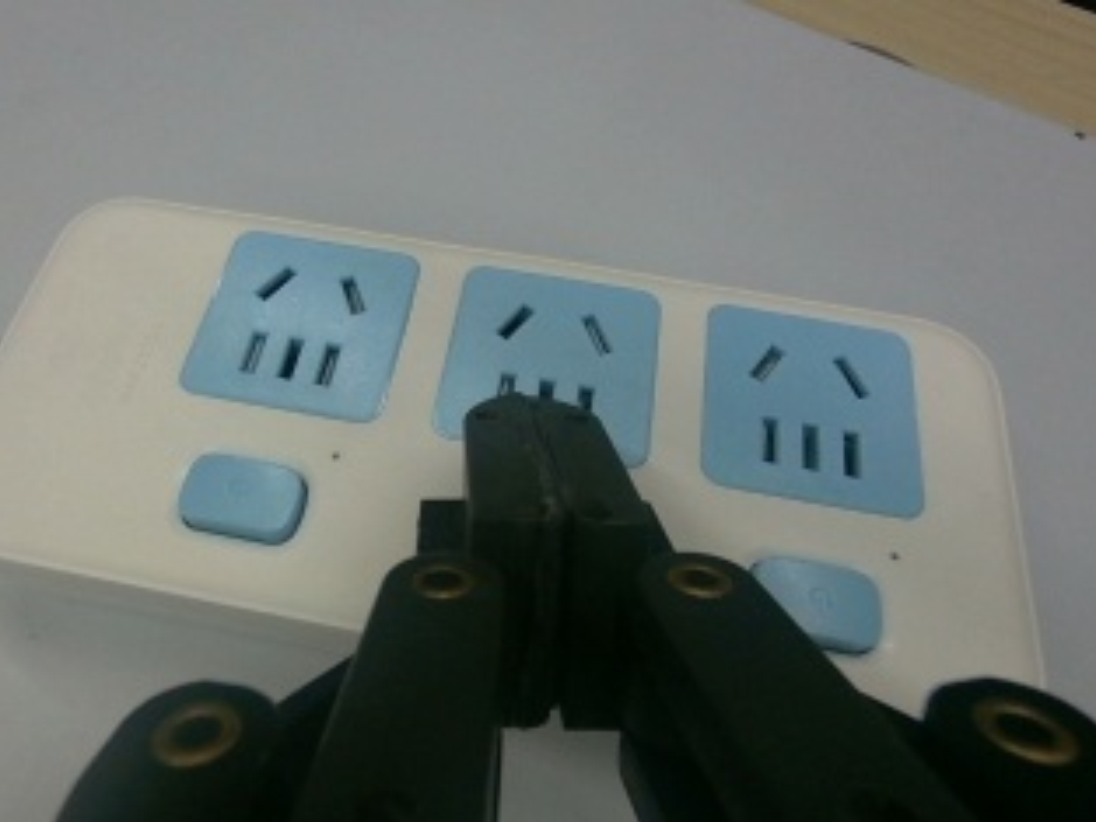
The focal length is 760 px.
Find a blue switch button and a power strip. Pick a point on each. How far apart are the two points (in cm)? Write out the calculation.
Blue switch button: at (239, 491), depth ≈ 11.3 cm
Power strip: at (204, 445), depth ≈ 11.8 cm
Gap in the image plane ≈ 1.0 cm
Depth gap = 11.8 − 11.3 = 0.5 cm
Distance = √(gap in the image plane² + depth gap²) = √(1.0² + 0.5²) = 1.1 cm
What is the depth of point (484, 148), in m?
0.19
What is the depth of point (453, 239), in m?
0.18
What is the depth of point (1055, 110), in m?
0.21
